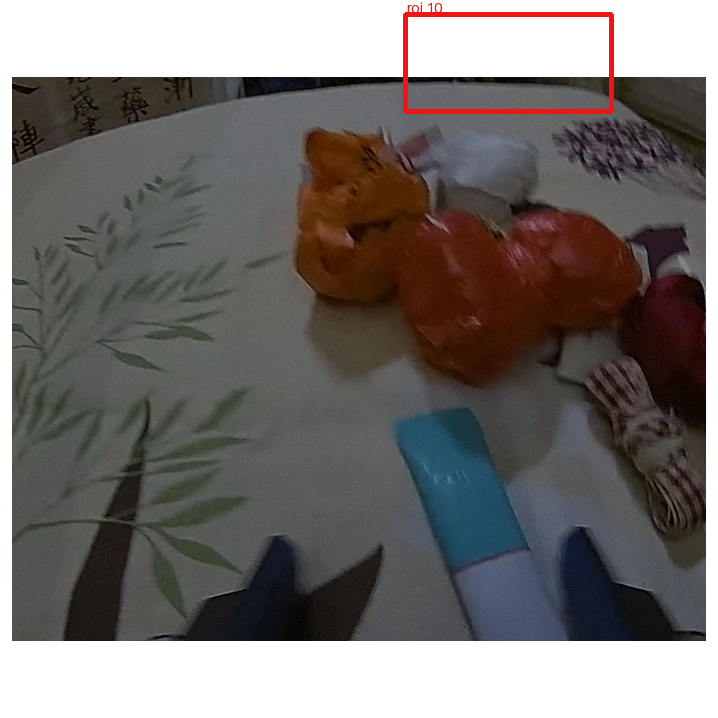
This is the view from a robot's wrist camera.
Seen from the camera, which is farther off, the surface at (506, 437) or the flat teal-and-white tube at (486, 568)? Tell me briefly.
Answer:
the surface at (506, 437)
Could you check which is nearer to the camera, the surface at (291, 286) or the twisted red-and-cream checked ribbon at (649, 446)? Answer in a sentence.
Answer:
The twisted red-and-cream checked ribbon at (649, 446) is the nearer one.
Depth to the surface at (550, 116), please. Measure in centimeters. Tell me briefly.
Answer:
33.2 cm or so.
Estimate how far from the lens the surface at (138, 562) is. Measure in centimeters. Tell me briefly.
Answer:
Estimated at 12.8 cm.
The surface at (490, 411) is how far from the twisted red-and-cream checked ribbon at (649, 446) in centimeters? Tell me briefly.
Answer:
approx 4.9 cm
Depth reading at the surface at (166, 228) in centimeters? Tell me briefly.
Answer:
25.1 cm.
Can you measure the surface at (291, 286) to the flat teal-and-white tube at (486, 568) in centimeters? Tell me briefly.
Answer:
Somewhere around 13.2 cm.
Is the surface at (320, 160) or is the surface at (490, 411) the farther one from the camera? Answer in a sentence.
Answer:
The surface at (320, 160) is deeper.
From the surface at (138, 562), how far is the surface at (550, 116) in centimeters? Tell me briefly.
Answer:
Just about 36.3 cm.
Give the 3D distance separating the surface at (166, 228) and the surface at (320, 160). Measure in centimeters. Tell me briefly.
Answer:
About 10.4 cm apart.
